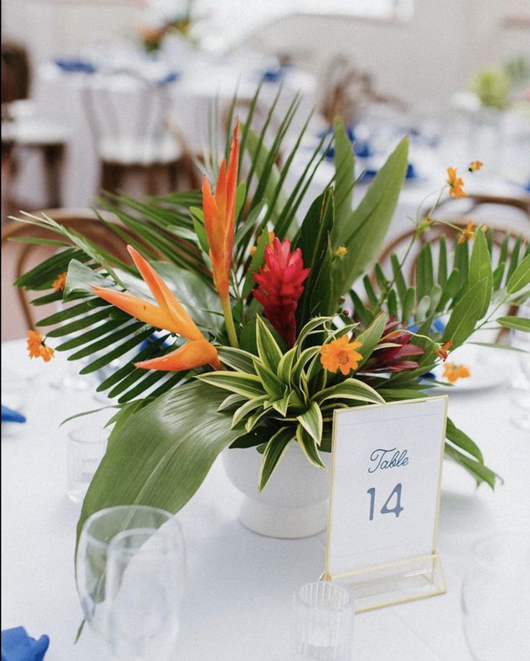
What's the range from the camera to the glass votive holder near (84,458)? 1.44 metres
How far from the camera would you say the drinking glass near (132,579) is? 1.03 metres
Say the depth of the table number card. 1.30 metres
quick check: the spot at (5,375) or the spot at (415,565) closer to cam? The spot at (415,565)
Measure the straight-line distance from the table number card near (386,500) to the drinking glass near (132,579). 0.35 metres
Please tell me the depth of the white ceramic vase as seen from the camera. 1.34 metres
Report the depth value at the spot at (183,468). 1.20 metres
Please tell me the depth of the spot at (396,451) as seen from the camera. 1.29 metres
